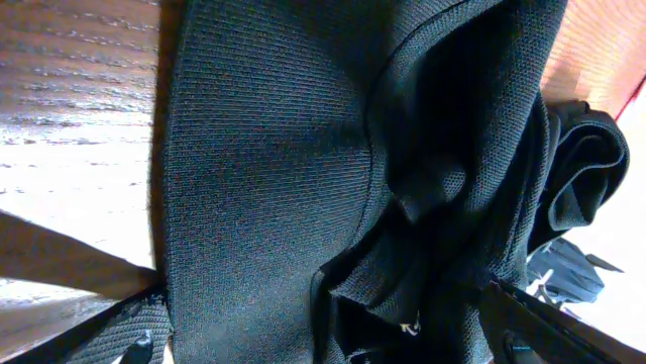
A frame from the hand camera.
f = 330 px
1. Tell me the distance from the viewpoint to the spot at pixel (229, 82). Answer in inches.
I'd estimate 3 inches.
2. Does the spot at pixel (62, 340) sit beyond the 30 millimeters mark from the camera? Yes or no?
yes
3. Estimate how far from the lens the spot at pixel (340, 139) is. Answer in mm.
I'd say 98 millimeters.
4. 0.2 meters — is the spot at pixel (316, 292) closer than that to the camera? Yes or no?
yes
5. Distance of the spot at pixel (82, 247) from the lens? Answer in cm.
I'd estimate 7 centimeters.
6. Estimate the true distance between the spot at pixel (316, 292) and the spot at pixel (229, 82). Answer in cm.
Roughly 9 centimeters in a straight line.
